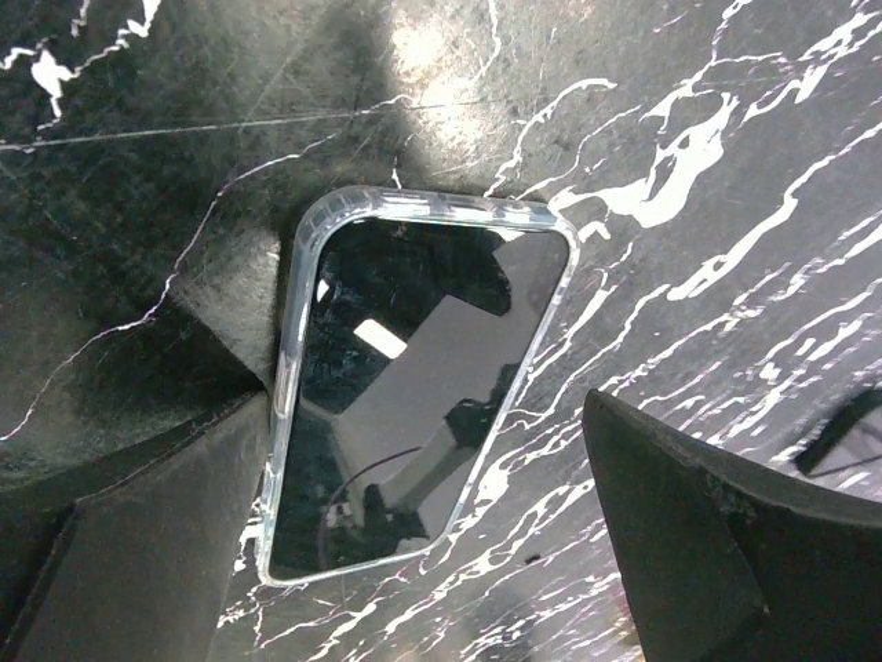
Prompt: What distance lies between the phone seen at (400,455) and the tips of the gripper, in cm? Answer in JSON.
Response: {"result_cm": 3.4}

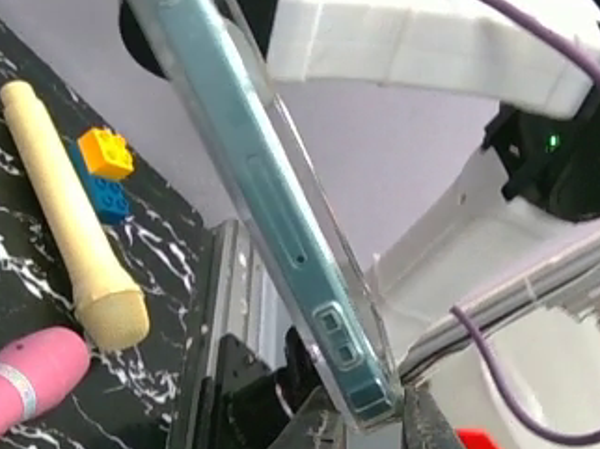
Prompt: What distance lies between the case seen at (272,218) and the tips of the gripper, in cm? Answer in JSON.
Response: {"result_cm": 4.5}

